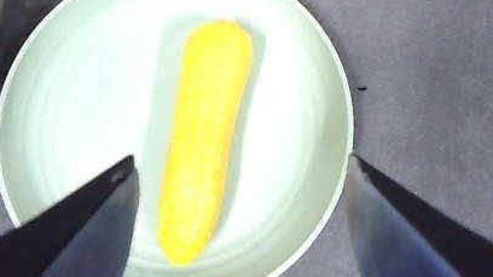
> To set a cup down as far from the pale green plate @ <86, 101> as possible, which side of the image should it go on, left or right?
right
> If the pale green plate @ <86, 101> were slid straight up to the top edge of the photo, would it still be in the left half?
yes
